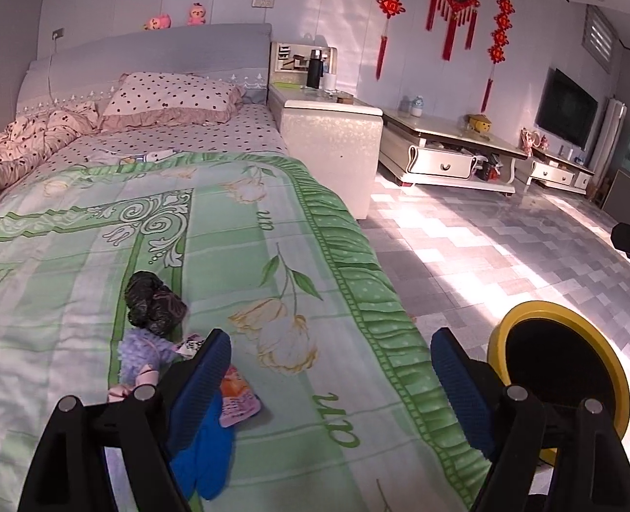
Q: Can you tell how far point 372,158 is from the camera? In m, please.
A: about 1.32m
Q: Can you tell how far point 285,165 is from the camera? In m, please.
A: about 0.72m
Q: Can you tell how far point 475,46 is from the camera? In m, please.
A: about 2.02m
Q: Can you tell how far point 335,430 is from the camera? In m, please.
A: about 0.24m
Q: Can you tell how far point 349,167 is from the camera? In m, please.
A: about 1.32m
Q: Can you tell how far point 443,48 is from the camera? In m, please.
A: about 2.02m
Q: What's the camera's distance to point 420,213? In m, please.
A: about 1.77m
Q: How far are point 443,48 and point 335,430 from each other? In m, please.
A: about 2.91m
